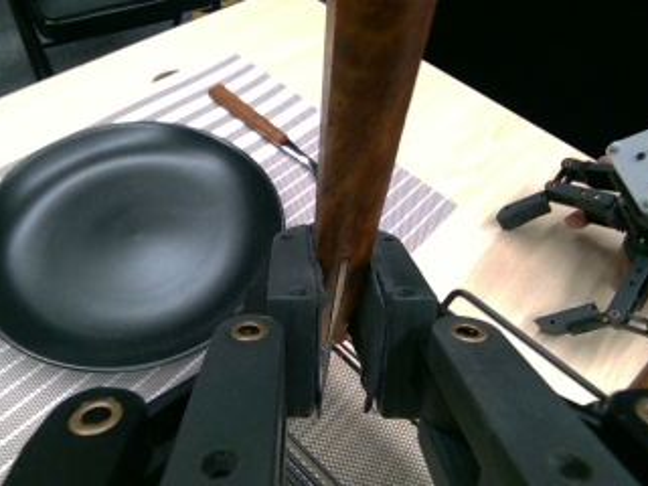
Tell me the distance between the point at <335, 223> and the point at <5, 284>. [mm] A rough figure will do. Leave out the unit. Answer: 282
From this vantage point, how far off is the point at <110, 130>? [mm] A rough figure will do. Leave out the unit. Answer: 346
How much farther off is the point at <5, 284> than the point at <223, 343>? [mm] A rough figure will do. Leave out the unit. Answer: 203
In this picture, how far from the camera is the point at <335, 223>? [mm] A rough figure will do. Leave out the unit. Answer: 84
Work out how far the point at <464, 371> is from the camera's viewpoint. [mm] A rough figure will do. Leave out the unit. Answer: 64
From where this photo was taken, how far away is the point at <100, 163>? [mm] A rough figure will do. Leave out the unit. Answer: 340
